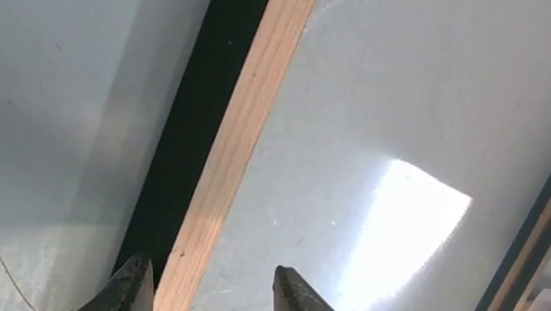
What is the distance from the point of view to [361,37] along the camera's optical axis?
0.640 ft

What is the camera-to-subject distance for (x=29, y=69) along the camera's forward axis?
0.12 meters

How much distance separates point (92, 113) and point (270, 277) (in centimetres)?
10.7

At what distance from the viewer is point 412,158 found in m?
0.25

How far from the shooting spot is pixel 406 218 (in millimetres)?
272

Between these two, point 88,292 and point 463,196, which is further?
point 463,196

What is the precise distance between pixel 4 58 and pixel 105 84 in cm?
2.5

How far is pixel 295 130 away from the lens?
18.9 centimetres

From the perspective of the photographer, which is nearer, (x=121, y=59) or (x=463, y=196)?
(x=121, y=59)

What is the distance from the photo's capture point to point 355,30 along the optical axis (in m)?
0.19

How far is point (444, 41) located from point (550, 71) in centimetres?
11.5

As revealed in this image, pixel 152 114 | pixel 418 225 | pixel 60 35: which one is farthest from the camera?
pixel 418 225

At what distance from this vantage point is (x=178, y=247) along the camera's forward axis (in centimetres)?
15.9

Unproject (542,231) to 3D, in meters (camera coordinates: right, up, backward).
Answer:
(0.190, -0.056, -0.417)

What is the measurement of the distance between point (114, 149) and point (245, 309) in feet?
0.32

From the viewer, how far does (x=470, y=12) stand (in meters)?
0.24

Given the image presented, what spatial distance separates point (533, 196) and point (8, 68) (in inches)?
13.84

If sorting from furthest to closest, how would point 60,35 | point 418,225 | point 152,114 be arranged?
point 418,225 → point 152,114 → point 60,35

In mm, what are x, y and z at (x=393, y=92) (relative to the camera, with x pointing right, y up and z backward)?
(44, 23, -220)

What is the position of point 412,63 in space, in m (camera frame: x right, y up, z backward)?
(0.051, 0.034, -0.222)

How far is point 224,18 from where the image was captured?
14.8 cm

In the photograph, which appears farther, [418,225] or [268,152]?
[418,225]

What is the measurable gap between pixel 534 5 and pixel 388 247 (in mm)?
128
